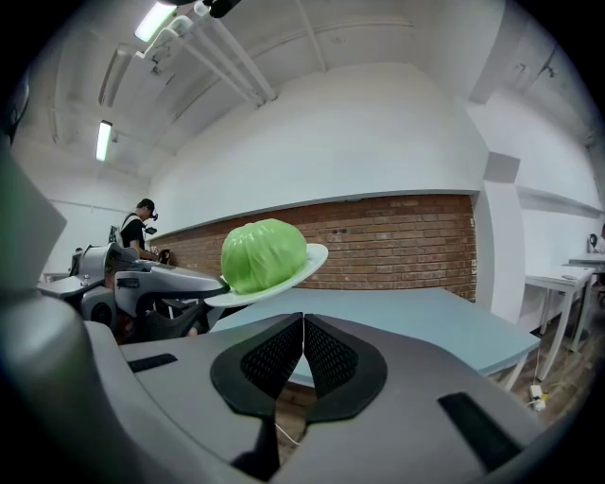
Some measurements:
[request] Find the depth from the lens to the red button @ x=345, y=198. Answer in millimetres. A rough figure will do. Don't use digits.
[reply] not in this picture
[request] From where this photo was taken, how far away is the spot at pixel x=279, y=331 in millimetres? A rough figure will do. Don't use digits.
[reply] sixty-three millimetres
